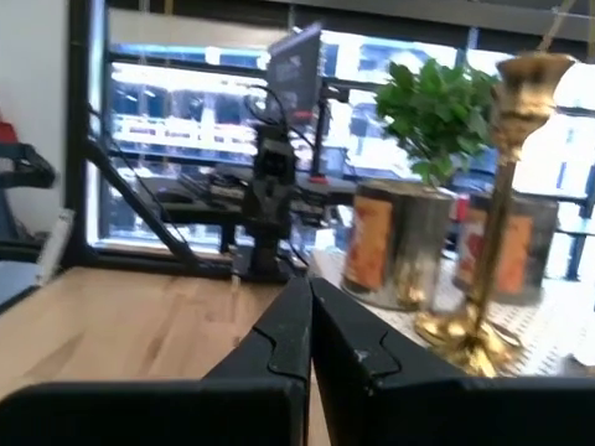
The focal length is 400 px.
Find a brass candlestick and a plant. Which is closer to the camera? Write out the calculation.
Brass candlestick: pixel (474, 346), depth ~ 20.2 cm
Plant: pixel (433, 103), depth ~ 56.8 cm
Comparison: 20.2 < 56.8
Answer: brass candlestick
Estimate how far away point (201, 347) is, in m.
0.519
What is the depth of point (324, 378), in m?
0.087
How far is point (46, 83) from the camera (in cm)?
317.5
